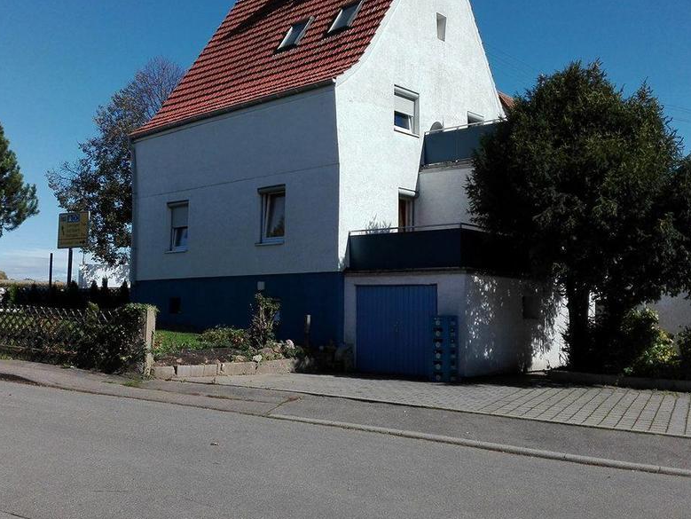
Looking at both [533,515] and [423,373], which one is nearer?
[533,515]

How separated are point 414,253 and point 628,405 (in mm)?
5961

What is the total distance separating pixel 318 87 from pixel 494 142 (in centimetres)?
470

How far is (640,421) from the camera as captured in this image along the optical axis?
34.7ft

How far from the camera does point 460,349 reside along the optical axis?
1564 centimetres

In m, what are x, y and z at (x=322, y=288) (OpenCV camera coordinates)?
(-0.55, 0.70, 17.64)

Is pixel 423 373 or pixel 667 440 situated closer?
pixel 667 440

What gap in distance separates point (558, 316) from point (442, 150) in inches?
209

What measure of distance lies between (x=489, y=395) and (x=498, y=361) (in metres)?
3.62

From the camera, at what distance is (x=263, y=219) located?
1934 centimetres

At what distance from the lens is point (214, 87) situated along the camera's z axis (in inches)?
867

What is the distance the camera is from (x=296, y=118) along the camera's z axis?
60.0 ft

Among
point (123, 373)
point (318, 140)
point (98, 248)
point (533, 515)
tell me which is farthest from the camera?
point (98, 248)

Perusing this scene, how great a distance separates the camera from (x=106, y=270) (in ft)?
128

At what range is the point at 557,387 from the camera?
14.6 meters

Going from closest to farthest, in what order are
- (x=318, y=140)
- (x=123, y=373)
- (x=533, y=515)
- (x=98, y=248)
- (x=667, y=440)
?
(x=533, y=515)
(x=667, y=440)
(x=123, y=373)
(x=318, y=140)
(x=98, y=248)

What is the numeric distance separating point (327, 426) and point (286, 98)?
10.5 meters

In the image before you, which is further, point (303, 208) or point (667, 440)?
point (303, 208)

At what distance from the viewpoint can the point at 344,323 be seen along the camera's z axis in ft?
57.0

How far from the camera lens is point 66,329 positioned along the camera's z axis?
15101 mm

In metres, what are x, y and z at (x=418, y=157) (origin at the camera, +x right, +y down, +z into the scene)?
(1.96, -2.75, 19.77)

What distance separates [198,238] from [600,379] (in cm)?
1152

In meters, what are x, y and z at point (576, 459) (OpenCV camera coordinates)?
(2.63, 2.28, 8.47)
